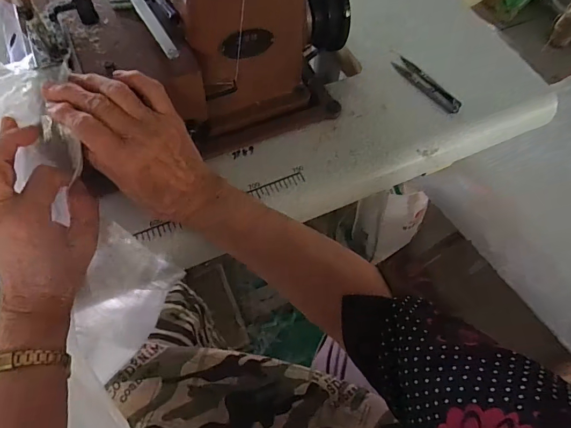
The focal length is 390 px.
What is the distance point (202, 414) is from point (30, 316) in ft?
0.844

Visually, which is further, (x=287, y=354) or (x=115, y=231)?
(x=287, y=354)

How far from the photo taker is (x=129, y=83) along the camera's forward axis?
317mm

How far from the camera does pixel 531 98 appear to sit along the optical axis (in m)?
0.484

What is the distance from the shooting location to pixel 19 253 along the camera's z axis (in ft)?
0.953

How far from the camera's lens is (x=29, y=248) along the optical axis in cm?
29.0

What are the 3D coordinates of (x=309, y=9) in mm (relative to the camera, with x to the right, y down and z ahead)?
(25, -216, 414)

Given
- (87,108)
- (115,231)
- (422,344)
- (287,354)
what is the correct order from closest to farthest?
(422,344)
(87,108)
(115,231)
(287,354)

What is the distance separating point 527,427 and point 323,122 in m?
0.333

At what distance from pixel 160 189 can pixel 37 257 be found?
103 mm

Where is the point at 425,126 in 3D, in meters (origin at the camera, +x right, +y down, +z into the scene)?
(0.160, -0.099, 0.449)

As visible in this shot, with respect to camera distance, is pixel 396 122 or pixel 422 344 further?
pixel 396 122

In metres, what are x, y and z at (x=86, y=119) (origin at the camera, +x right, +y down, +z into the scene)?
(-0.150, -0.071, 0.297)

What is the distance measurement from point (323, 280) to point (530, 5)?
2020 mm

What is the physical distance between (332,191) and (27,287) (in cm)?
28.1

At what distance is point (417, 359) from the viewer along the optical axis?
0.867ft

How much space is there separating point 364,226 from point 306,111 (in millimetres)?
659

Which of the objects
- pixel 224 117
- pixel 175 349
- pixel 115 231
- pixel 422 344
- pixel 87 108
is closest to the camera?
pixel 422 344

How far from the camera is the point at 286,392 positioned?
1.653 ft

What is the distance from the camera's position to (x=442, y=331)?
277 mm

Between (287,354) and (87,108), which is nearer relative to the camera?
(87,108)

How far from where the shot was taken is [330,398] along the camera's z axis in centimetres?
50.2

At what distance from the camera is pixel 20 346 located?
295 mm
